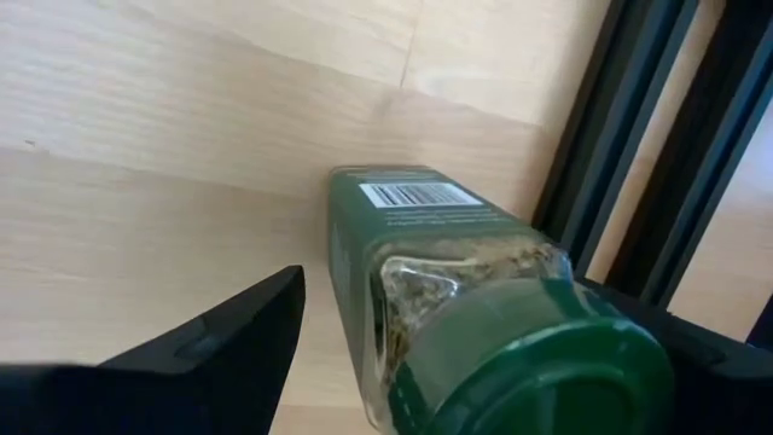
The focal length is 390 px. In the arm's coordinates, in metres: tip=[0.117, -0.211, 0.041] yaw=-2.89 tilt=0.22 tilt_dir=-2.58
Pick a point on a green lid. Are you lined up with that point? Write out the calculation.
Green lid: pixel (529, 363)
Where the gripper would land: (386, 225)
Error right in the picture: about -0.002 m
Error up in the picture: about 0.015 m (measured parallel to the ground, though from here the point appears below the landing spot)
Picture right, in the arm's axes = (cos(yaw), sin(yaw)) = (cos(-2.89), sin(-2.89)) = (-0.969, -0.249)
Picture up, in the arm's axes = (-sin(yaw), cos(yaw)) = (0.249, -0.969)
Move = error right * picture right + error up * picture up = -0.002 * (-0.969, -0.249) + 0.015 * (0.249, -0.969) = (0.006, -0.014) m
Target = tip + move = (0.117, -0.211) + (0.006, -0.014) = (0.123, -0.225) m
Length of the move = sqrt(0.006^2 + (-0.014)^2) = 0.015 m
Lined up (within 0.02 m)? 0.015 < 0.02, so yes
